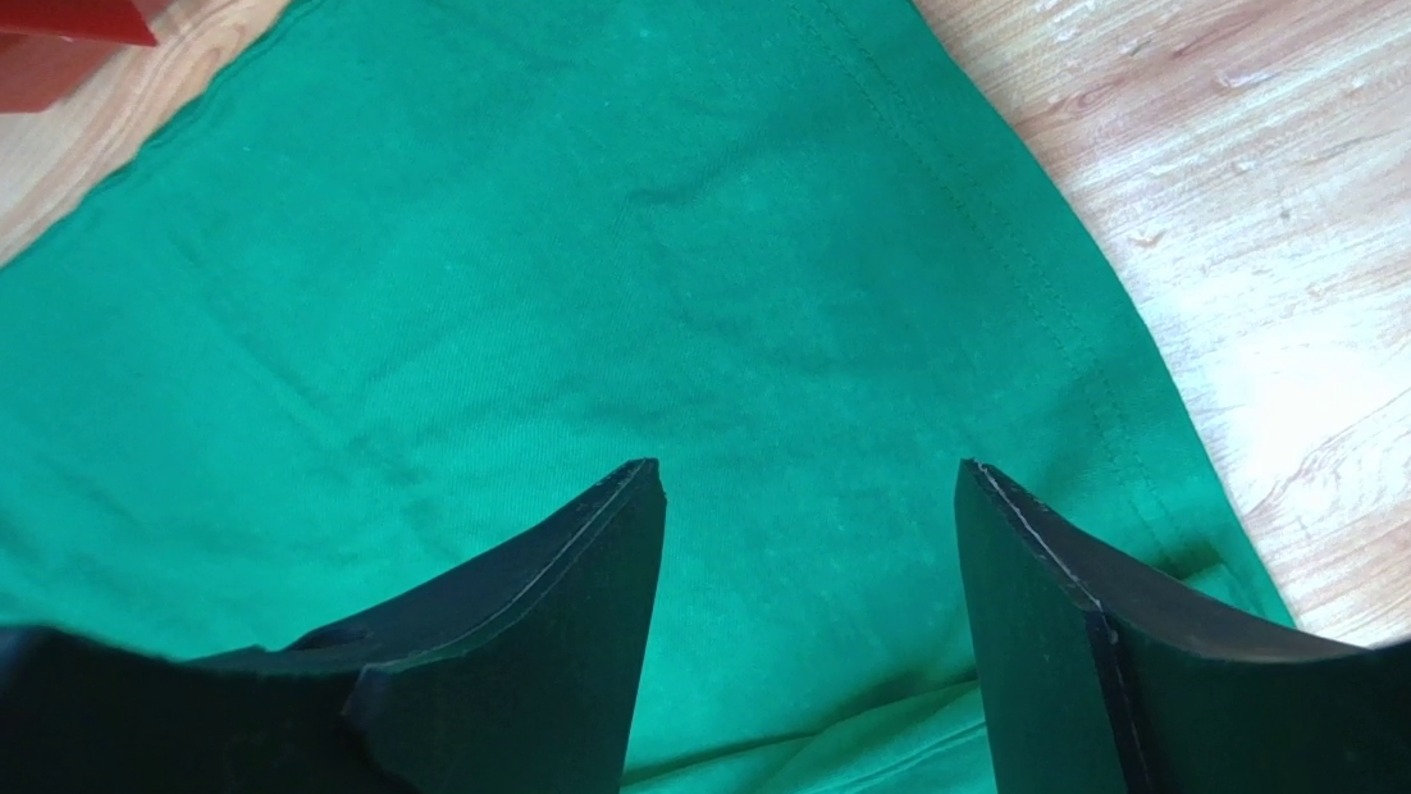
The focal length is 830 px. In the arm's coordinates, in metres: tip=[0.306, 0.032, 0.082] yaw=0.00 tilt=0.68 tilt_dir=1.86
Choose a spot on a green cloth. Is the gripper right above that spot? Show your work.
Green cloth: at (599, 206)
Spot straight below the gripper: (867, 393)
Offset right in the picture ≈ -0.070 m
Offset up in the picture ≈ 0.048 m
Picture right, in the arm's axes = (cos(yaw), sin(yaw)) = (cos(0.00), sin(0.00)) = (1.000, 0.000)
Picture up, in the arm's axes = (-sin(yaw), cos(yaw)) = (0.000, 1.000)
Move = offset right × picture right + offset up × picture up = -0.070 × (1.000, 0.000) + 0.048 × (0.000, 1.000) = (-0.070, 0.048) m
Goal = tip + move = (0.306, 0.032) + (-0.070, 0.048) = (0.236, 0.080) m
Length of the move = √((-0.070)² + 0.048²) = 0.085 m
Lined up (within 0.02 m)? 0.085 ≥ 0.02, so no
